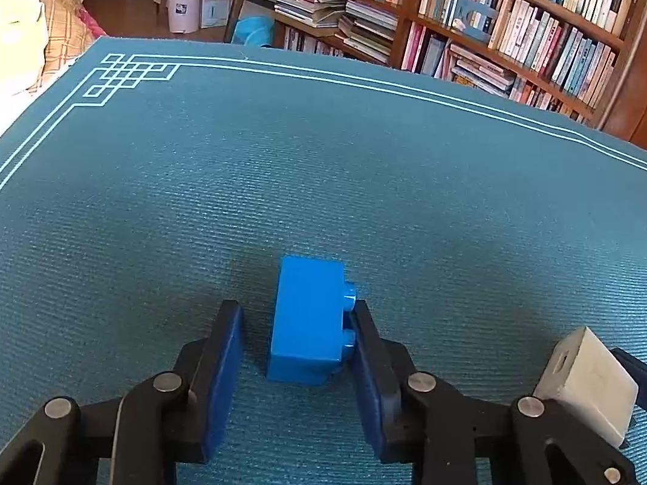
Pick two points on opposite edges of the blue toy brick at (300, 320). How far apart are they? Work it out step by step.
Real span ≈ 1.9 cm
Endpoints: (274, 317), (342, 326)
Span in pixels = √((342 − 274)² + (326 − 317)²) = 69 px
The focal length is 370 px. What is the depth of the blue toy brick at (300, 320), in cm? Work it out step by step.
Depth = focal length × real span / span in pixels = 370 × 1.9 / 69 = 10.2 cm
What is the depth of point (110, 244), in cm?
14.7
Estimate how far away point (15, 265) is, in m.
0.13
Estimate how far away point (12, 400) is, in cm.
9.4
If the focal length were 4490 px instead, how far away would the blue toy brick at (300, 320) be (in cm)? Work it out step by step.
Depth = focal length × real span / span in pixels = 4490 × 1.9 / 69 = 123.6 cm
